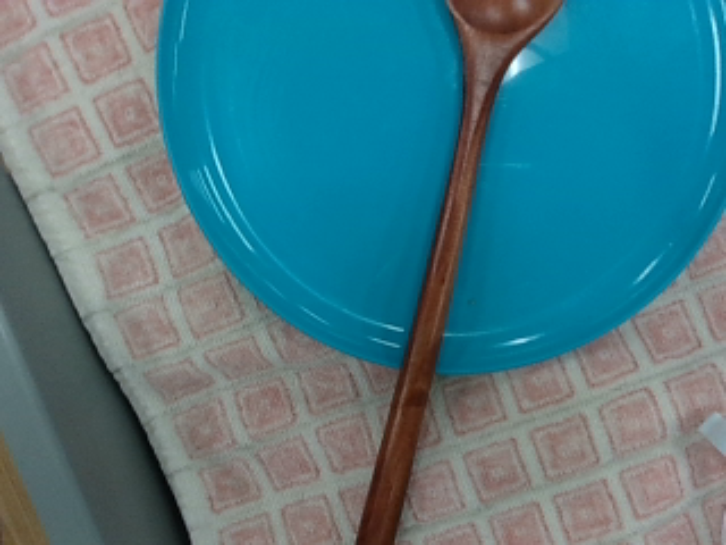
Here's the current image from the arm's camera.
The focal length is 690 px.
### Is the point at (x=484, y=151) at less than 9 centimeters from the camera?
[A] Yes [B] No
[B]

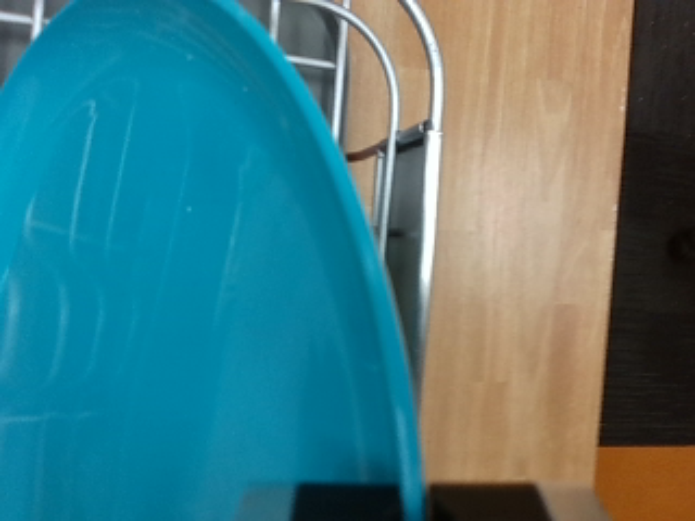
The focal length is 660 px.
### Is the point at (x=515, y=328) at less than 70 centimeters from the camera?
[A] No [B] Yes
[B]

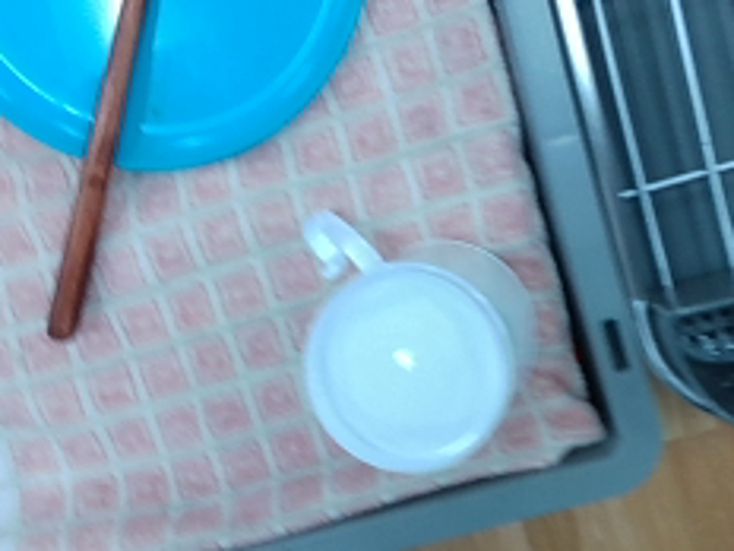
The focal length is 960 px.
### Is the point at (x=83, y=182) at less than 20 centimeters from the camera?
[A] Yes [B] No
[B]

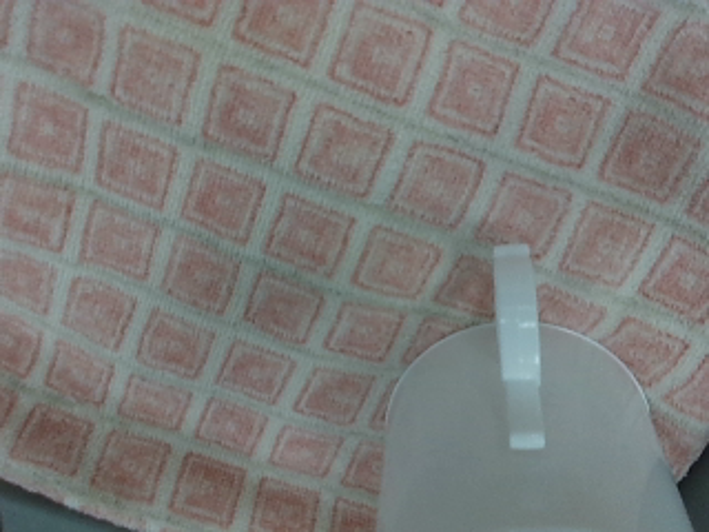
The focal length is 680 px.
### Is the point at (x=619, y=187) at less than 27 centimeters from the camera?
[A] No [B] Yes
[B]

